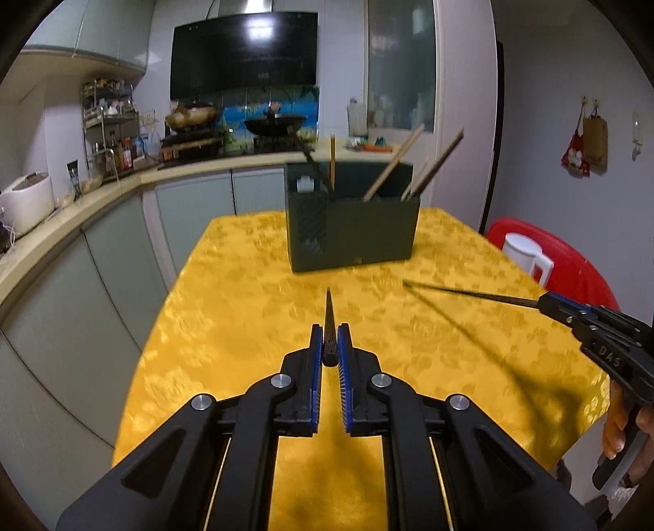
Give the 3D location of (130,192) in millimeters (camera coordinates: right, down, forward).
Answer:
(-804, -327, 766)

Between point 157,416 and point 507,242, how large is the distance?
0.843m

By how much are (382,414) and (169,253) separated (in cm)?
125.3

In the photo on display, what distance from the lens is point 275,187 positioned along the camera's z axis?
39.58 inches

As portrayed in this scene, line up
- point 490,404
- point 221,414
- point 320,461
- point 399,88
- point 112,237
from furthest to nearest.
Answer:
point 399,88 → point 112,237 → point 490,404 → point 320,461 → point 221,414

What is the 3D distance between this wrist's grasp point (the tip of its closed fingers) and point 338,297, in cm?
21.4

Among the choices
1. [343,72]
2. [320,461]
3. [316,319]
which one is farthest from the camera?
[343,72]

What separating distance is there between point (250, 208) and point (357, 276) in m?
0.793

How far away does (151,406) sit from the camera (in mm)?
181

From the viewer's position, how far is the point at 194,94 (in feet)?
3.255

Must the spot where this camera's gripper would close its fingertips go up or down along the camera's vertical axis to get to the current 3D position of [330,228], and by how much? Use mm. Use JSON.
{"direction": "up", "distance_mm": 96}

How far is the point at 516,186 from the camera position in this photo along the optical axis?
1.651 m

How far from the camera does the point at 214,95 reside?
3.681 ft

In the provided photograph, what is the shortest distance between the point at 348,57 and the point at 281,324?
65.05 inches

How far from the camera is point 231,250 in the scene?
17.89 inches

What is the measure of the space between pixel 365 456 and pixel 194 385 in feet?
0.580

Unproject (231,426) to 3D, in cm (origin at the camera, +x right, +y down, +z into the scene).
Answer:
(-2.9, 4.8, 6.4)

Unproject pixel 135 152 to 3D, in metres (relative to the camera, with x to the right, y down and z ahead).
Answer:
(-1.067, -0.665, 0.992)

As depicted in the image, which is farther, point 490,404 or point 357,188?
point 357,188

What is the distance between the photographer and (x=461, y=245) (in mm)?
493

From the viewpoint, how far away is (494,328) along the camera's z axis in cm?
28.2

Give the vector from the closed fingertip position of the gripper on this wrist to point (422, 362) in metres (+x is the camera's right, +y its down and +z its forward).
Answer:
(0.104, 0.063, 0.116)

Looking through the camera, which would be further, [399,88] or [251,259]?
[399,88]

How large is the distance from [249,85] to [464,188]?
1.210m

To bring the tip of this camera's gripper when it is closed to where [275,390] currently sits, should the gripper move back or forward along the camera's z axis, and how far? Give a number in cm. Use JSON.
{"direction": "back", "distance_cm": 5.7}

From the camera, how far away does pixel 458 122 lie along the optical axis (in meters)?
0.728

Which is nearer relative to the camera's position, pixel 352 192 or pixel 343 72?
pixel 352 192
